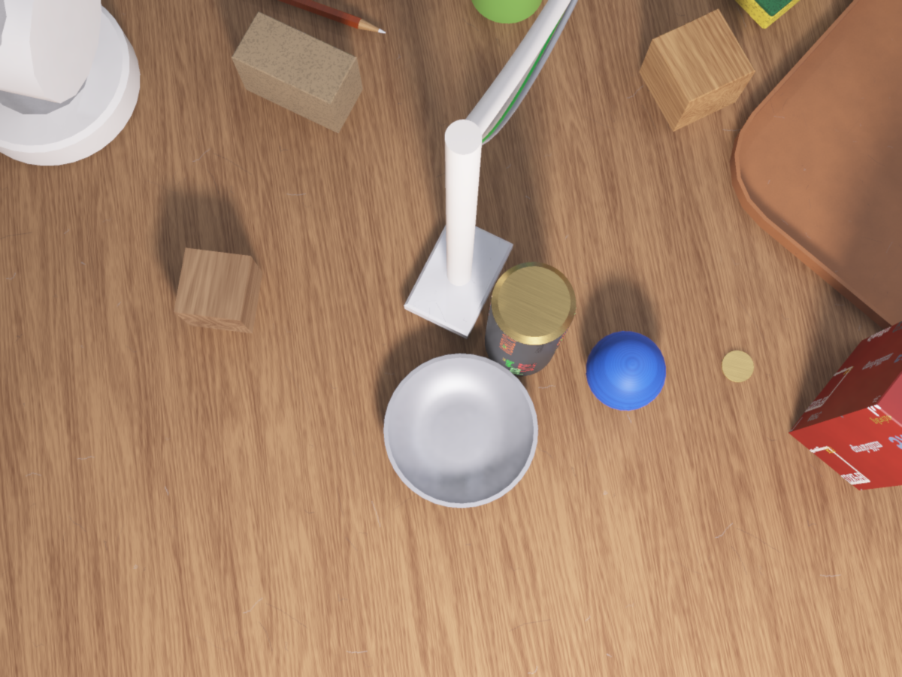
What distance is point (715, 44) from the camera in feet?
2.48

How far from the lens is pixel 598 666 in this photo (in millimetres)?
725

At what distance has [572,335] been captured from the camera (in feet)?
2.53

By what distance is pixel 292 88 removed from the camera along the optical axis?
753 mm

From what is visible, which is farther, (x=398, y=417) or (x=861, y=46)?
(x=861, y=46)

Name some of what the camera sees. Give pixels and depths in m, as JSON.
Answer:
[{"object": "ball", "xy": [625, 370], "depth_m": 0.709}, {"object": "coin", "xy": [737, 366], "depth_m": 0.764}]

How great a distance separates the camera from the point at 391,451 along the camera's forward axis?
2.387 feet

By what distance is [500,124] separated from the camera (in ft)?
1.97

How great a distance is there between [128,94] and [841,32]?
1.829 ft

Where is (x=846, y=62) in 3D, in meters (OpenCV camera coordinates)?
(0.310, -0.216, 0.809)

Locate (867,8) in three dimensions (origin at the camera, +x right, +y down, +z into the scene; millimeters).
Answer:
(331, -262, 818)

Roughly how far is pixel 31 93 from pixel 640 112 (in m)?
0.44

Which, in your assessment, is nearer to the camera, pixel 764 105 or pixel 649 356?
pixel 649 356

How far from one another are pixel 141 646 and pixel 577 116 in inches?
20.04

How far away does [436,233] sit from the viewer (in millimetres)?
786

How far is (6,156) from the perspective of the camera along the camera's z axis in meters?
0.80

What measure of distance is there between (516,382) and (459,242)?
0.13 meters

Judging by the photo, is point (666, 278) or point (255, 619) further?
point (666, 278)
